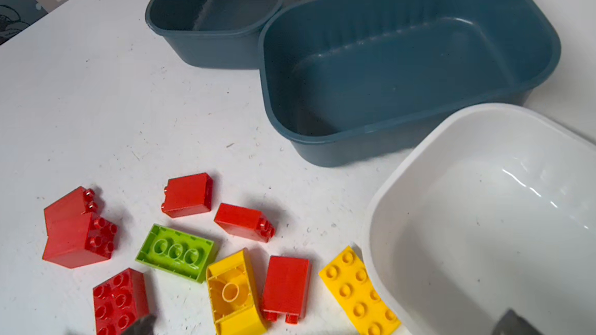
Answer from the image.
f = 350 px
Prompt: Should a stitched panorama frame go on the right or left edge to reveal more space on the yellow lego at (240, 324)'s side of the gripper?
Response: Left

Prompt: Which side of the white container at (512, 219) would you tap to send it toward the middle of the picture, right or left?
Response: Right

